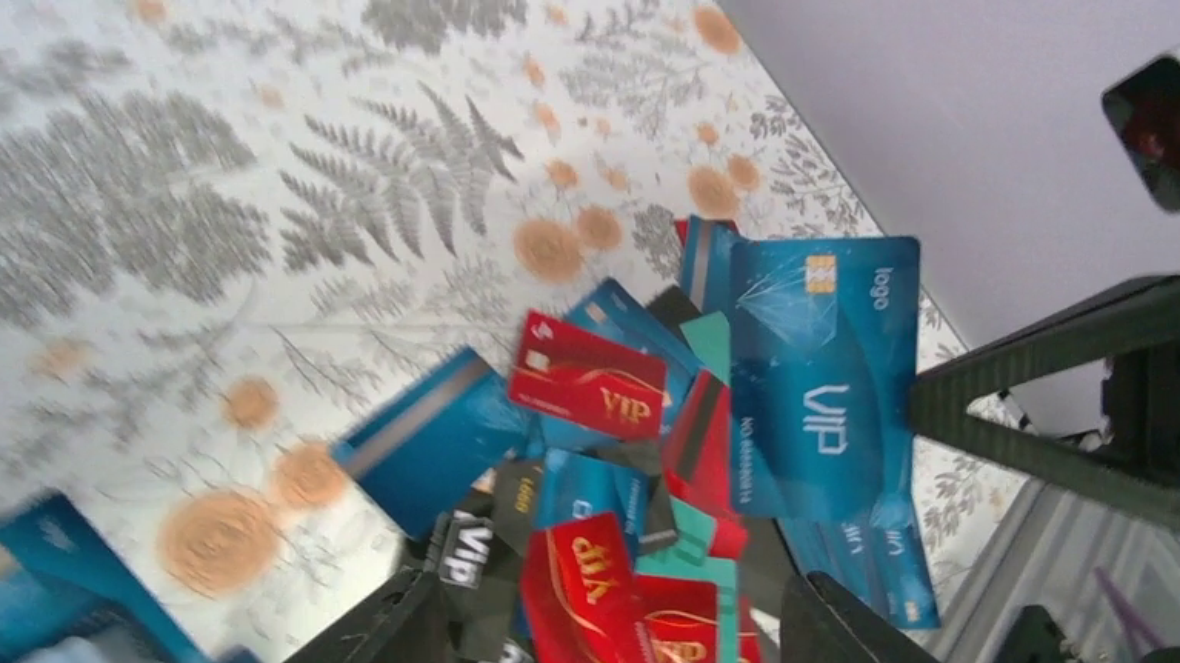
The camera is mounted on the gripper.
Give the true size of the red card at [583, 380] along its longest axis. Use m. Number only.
0.084
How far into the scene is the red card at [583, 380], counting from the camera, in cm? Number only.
34.7
